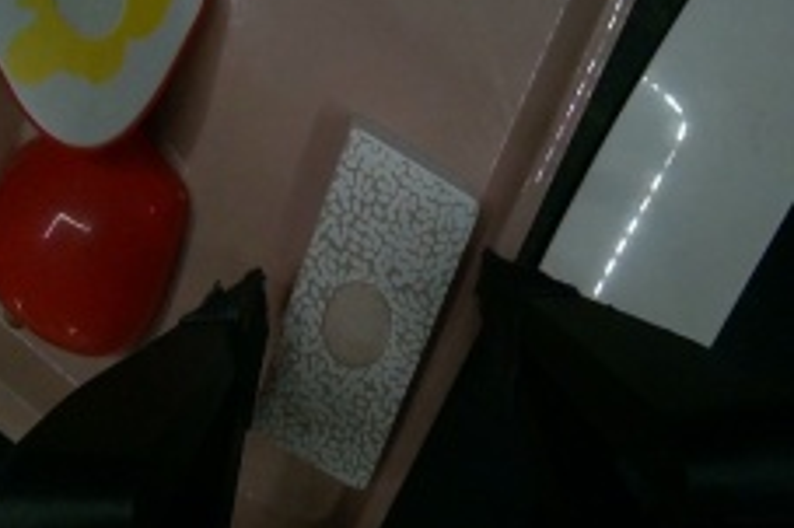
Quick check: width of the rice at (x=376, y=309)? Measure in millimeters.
39 millimeters.

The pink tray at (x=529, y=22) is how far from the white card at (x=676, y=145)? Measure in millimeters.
53 millimeters.

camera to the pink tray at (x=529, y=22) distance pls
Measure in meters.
0.162 meters.

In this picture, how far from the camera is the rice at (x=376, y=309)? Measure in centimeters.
15.7 centimeters.

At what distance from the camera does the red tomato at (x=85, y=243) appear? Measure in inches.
6.1 inches.

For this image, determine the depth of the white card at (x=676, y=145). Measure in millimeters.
164 millimeters.

